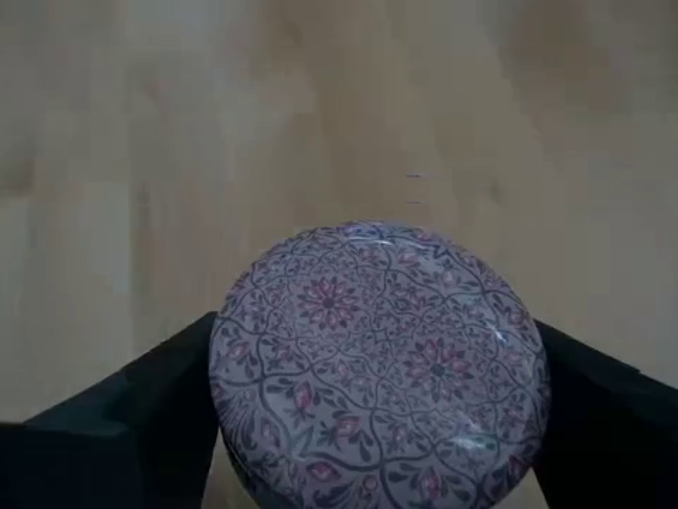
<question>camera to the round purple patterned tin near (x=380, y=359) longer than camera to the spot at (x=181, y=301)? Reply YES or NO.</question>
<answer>NO.</answer>
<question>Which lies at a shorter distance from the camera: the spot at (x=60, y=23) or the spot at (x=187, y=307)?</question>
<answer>spot at (x=187, y=307)</answer>
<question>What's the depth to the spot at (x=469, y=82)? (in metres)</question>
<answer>0.209</answer>
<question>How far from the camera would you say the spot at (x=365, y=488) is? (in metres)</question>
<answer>0.068</answer>
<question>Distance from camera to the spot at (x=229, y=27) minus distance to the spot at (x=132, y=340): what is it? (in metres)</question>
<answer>0.077</answer>
